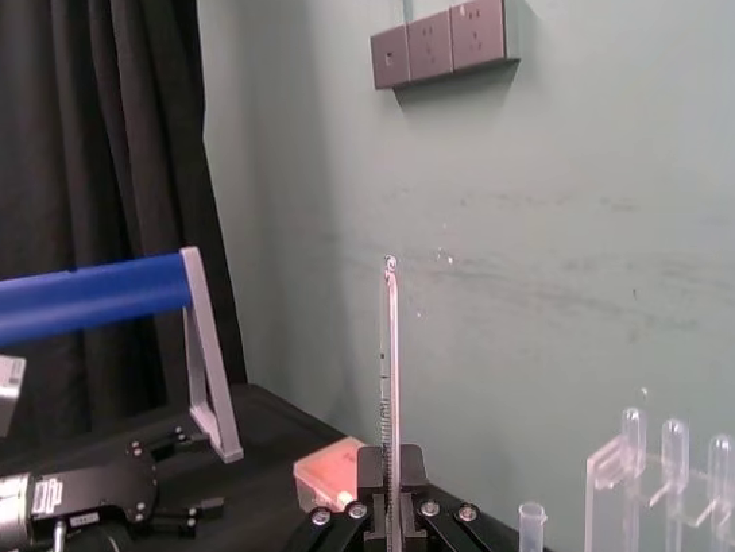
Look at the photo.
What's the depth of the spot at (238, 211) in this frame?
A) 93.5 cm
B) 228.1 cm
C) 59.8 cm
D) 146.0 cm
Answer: D) 146.0 cm
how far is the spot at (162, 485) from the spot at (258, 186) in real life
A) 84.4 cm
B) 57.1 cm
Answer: A) 84.4 cm
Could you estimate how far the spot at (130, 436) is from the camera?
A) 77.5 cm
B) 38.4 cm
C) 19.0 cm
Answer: A) 77.5 cm
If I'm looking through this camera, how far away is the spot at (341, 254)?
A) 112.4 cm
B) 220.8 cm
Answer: A) 112.4 cm
